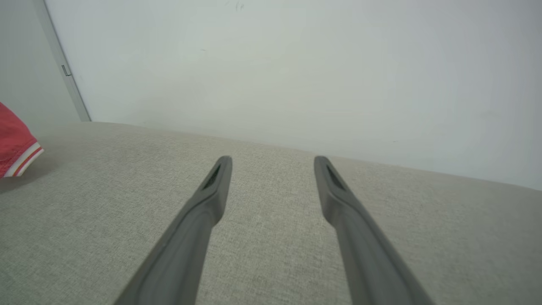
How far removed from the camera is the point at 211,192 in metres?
0.085

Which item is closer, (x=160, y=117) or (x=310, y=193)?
(x=310, y=193)

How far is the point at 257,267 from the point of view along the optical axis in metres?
0.177

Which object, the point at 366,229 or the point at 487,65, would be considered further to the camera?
the point at 487,65

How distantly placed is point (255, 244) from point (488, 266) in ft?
0.715

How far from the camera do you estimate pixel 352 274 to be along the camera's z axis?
0.205 ft

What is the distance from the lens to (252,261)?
0.182 m

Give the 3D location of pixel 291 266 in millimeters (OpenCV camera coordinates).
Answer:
(18, 100, 178)

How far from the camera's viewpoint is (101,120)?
772 millimetres

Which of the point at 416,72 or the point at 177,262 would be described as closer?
the point at 177,262

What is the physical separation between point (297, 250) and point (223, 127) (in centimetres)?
47.7

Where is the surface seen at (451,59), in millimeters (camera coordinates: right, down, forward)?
(349, -176, 385)

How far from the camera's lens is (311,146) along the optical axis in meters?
0.549

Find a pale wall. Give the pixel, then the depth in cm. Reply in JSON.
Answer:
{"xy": [296, 63], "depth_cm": 47.3}

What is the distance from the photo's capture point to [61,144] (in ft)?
1.256

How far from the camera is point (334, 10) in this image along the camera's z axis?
40.8 centimetres

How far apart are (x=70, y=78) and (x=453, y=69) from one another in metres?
1.115

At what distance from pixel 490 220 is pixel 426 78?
0.297m
